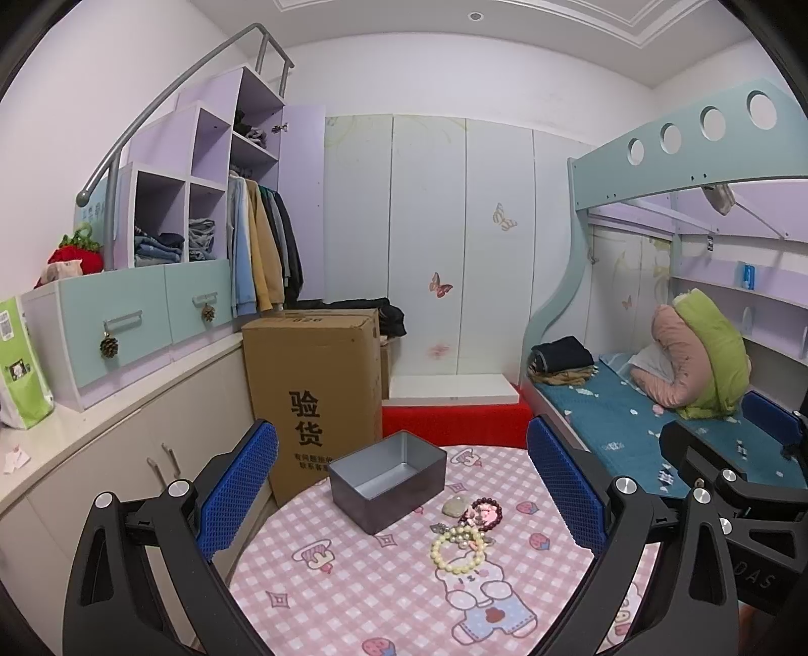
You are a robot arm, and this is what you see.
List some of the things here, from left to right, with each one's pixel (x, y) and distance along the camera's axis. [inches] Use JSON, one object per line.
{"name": "folded dark clothes", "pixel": [175, 240], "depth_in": 29.9}
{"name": "hanging jacket", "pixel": [243, 299], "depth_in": 42.5}
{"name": "hanging jacket", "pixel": [295, 285], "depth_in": 58.2}
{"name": "cardboard box", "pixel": [314, 376], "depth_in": 39.5}
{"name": "gray metal box", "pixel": [378, 484], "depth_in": 17.4}
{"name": "cardboard box", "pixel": [386, 349], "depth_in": 56.1}
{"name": "folded dark clothes", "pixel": [391, 317], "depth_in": 57.1}
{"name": "folded dark clothes", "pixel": [566, 353], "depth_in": 57.6}

